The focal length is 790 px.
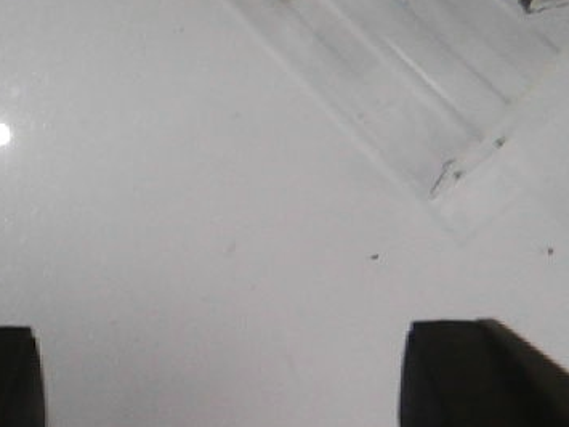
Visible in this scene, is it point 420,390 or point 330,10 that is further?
point 330,10

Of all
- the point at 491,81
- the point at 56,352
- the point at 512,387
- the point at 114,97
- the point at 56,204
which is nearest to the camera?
the point at 512,387

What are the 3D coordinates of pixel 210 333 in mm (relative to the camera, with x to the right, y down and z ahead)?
(-34, 55, 367)

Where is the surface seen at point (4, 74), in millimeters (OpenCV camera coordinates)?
(-151, -75, 412)

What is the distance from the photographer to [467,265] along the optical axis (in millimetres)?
400

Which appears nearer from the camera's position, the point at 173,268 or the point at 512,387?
the point at 512,387

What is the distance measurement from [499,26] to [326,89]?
11.5 cm

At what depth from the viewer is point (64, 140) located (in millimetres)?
399

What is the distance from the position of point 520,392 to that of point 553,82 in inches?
15.34

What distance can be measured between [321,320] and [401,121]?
0.405 feet

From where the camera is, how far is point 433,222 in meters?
0.409

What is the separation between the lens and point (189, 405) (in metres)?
0.352

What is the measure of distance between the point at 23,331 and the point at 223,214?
0.287 m

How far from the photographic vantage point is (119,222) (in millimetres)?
384

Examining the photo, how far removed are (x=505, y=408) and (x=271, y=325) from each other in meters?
0.278

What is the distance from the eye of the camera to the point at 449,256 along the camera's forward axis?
40.1 centimetres

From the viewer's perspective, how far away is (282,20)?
453mm

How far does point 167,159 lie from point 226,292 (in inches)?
3.06

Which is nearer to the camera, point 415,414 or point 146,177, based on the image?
point 415,414

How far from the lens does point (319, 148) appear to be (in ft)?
1.373

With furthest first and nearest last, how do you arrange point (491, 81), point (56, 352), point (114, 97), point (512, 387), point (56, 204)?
point (491, 81) → point (114, 97) → point (56, 204) → point (56, 352) → point (512, 387)

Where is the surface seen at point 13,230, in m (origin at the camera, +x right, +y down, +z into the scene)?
(-0.131, 0.008, 0.374)

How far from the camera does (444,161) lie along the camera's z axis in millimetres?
426
